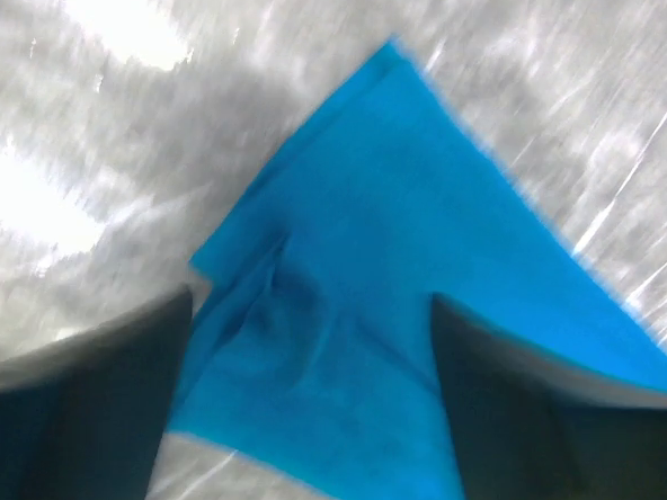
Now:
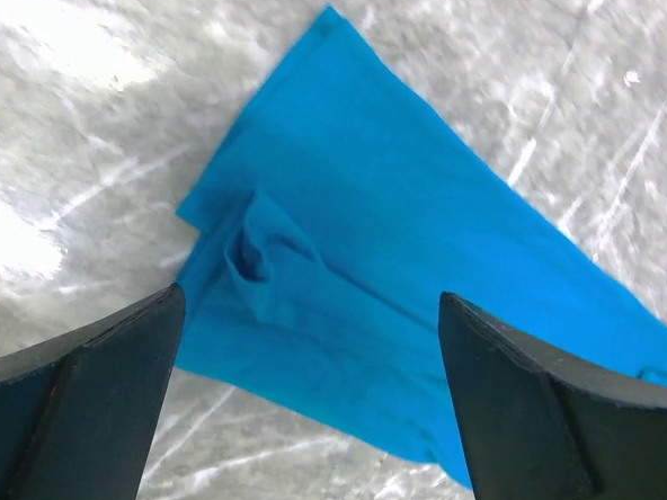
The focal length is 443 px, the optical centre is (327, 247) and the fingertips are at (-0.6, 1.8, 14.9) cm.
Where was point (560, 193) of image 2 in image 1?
[632, 266]
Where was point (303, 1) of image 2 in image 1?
[363, 30]
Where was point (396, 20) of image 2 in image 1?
[467, 60]
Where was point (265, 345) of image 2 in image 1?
[275, 411]
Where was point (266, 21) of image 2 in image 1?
[317, 51]
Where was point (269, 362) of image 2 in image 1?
[278, 429]
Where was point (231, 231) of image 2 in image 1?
[251, 284]
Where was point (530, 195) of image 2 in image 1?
[595, 266]
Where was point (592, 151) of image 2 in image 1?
out of view
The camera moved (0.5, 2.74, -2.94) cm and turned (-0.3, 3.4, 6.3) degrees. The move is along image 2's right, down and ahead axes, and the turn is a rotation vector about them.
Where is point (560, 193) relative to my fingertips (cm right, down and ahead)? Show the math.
In image 1: (632, 266)
Lens distortion: small
With the camera's turn undone = (632, 266) rotated by (0.3, -3.4, -6.3) degrees = (595, 232)
Shift in y = 232 - 193 = 39 px
Pixels from centre = 232 - 247 = -15 px
Depth = (focal length * move down - pixels from centre * move ahead) / shift = (443 * 2.74 - (-15) * (-2.94)) / 39 = (1213.82 - 44.1) / 39 = 1169.72 / 39 = 30.0 cm
Right of the camera: about 16.0 cm
Down from the camera: about -3.7 cm
From the fingertips = (right, down, depth) - fingertips = (16.0, -3.7, 30.0) - (-0.6, 1.8, 14.9) = (16.6, -5.5, 15.1) cm
Between the fingers? no
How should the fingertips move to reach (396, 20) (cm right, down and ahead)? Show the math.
In image 1: (467, 60)
Lens distortion: small
With the camera's turn undone = (467, 60) rotated by (0.3, -3.4, -6.3) degrees = (418, 48)
Shift in y = 48 - 20 = 28 px
Pixels from centre = 48 - 247 = -199 px
Depth = (focal length * move down - pixels from centre * move ahead) / shift = (443 * 2.74 - (-199) * (-2.94)) / 28 = (1213.82 - 585.06) / 28 = 628.76 / 28 = 22.5 cm
Right of the camera = (x - centre x) * depth / focal length = (396 - 327) * 22.5 / 443 = 3.5 cm
Down from the camera = (y - centre y) * depth / focal length = (20 - 247) * 22.5 / 443 = -11.5 cm
From the fingertips = (right, down, depth) - fingertips = (3.5, -11.5, 22.5) - (-0.6, 1.8, 14.9) = (4.1, -13.3, 7.6) cm
Between the fingers? no
